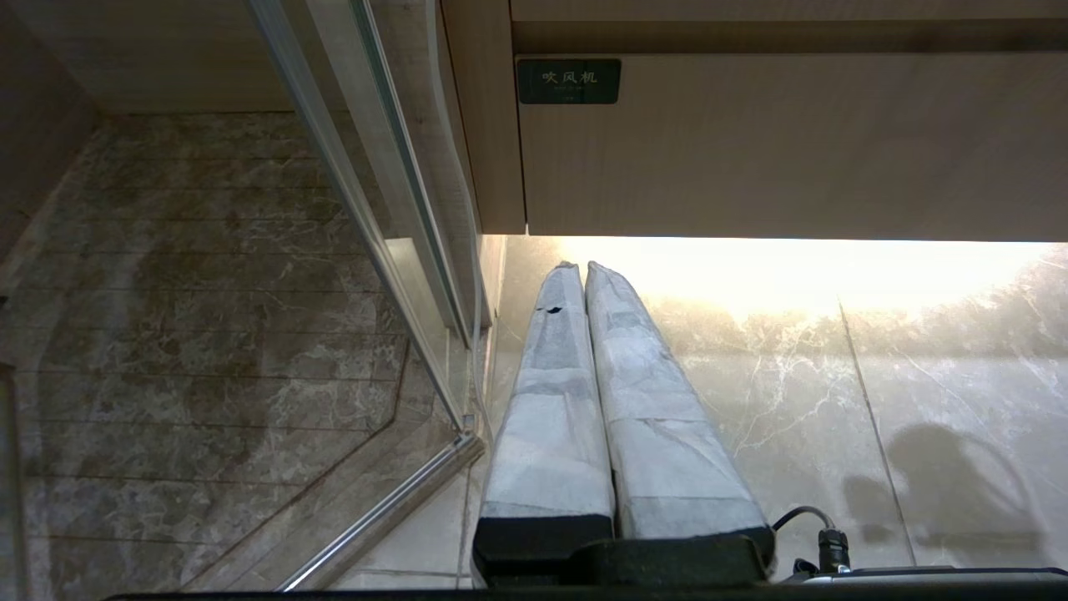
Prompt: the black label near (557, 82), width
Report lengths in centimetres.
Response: 4.1

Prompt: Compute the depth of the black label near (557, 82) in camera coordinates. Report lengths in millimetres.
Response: 508

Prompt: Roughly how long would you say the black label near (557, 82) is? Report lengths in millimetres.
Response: 95

